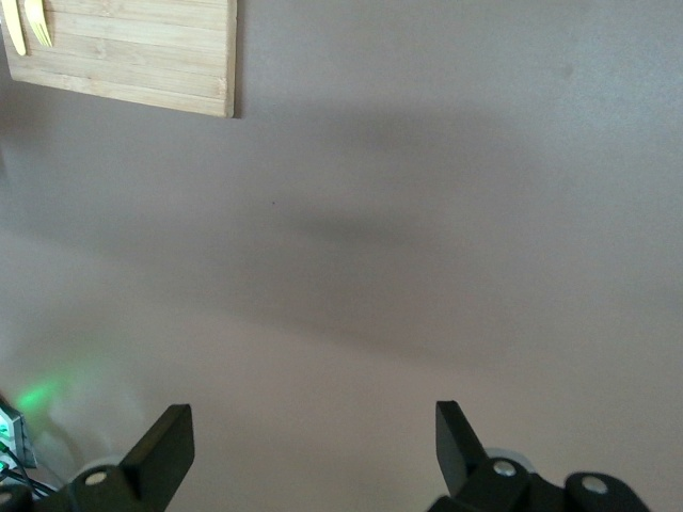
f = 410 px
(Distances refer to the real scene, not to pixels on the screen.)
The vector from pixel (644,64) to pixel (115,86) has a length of 539 millimeters.
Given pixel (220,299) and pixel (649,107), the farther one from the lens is pixel (220,299).
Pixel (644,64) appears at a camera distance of 327 millimeters.
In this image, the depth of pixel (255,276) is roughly 527 millimeters.
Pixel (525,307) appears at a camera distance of 423 millimeters.
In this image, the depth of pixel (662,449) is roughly 424 millimeters.
